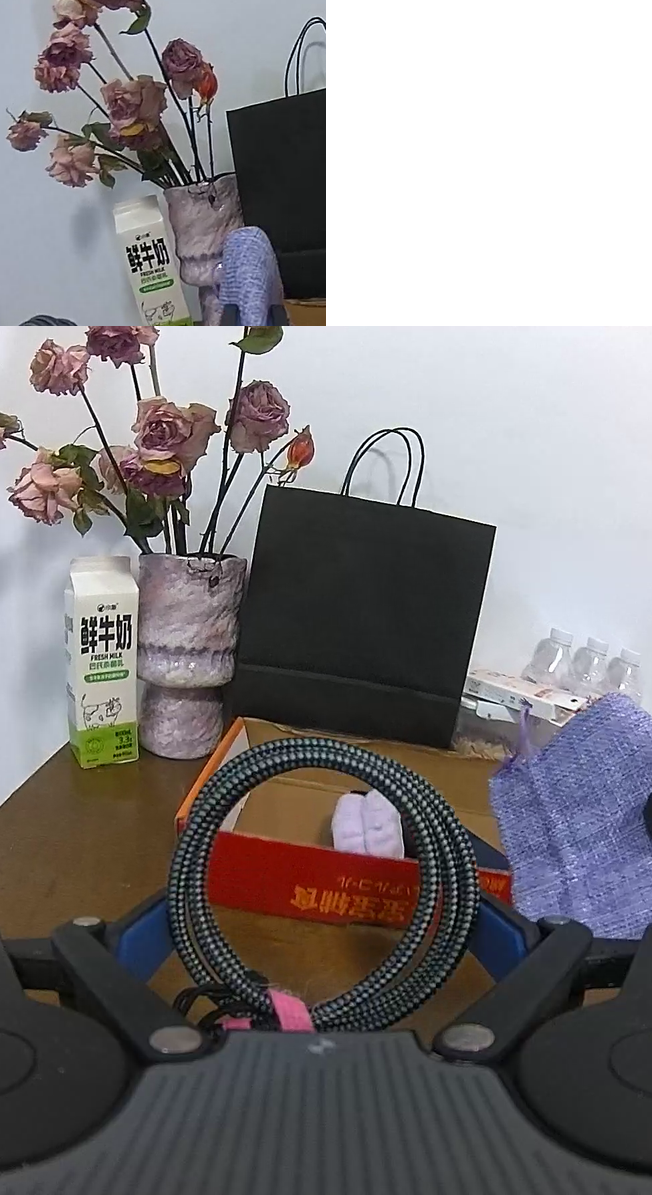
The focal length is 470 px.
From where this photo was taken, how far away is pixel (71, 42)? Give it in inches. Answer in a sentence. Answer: Pixel (71, 42) sits about 22.7in away.
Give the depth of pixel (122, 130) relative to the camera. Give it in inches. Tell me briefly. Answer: Depth: 23.6in.
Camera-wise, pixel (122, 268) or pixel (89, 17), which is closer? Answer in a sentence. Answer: The closer one is pixel (89, 17).
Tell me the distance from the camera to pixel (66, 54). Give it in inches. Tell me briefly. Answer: Maybe 23.1in.
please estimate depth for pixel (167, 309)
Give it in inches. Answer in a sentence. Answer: I'd say 26.2in.
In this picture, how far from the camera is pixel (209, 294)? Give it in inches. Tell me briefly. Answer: Maybe 26.2in.
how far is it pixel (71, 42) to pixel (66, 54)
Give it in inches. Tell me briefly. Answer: About 0.7in apart.
